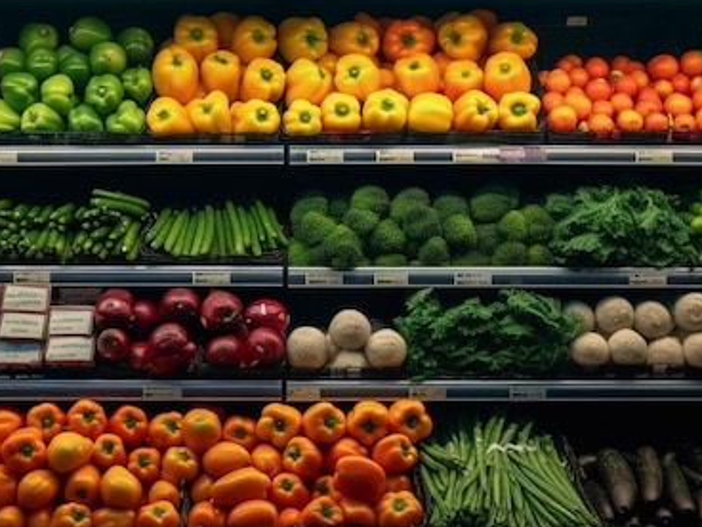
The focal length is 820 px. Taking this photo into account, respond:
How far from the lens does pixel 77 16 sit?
3.96m

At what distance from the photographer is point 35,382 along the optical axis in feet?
11.0

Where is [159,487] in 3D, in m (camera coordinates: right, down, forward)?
(-0.76, 0.88, 3.16)

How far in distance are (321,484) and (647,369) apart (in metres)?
1.48

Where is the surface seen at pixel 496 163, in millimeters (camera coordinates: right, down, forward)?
(604, -417, 3502)

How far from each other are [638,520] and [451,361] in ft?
3.11

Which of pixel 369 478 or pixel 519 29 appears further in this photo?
pixel 519 29

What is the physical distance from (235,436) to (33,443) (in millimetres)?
817

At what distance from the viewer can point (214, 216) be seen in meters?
3.67

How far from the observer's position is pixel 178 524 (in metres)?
3.10

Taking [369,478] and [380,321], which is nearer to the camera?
[369,478]

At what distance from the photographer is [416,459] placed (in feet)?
11.1

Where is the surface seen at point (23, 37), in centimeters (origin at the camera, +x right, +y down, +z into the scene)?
(-152, -105, 371)

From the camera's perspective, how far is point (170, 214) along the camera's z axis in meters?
3.68

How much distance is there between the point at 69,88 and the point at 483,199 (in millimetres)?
1907

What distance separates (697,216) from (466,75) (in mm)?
1174

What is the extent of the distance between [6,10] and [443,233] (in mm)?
2370

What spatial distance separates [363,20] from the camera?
12.8ft

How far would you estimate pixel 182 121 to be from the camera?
3.49 m

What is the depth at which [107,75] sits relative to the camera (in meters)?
3.62
